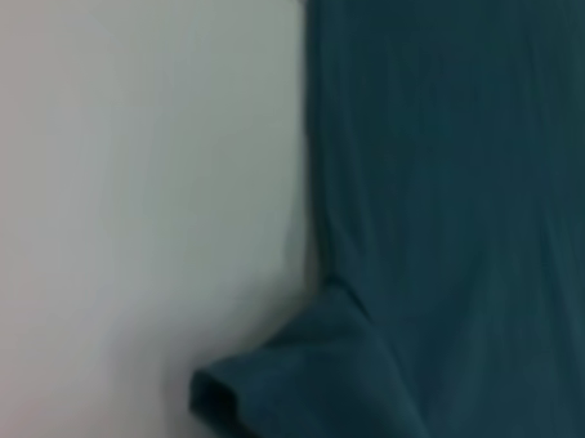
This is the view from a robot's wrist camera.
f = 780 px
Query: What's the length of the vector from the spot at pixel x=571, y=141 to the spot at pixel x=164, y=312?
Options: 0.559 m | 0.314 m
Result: 0.314 m
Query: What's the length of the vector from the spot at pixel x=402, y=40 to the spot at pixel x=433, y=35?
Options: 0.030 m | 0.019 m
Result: 0.030 m
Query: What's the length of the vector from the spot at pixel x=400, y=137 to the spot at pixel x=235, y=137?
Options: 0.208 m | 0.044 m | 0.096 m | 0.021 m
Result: 0.096 m
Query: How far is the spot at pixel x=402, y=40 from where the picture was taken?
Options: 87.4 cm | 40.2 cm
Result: 40.2 cm
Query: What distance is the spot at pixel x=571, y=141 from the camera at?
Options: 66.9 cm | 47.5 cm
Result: 47.5 cm
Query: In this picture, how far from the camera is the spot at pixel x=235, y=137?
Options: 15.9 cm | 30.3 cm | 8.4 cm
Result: 30.3 cm
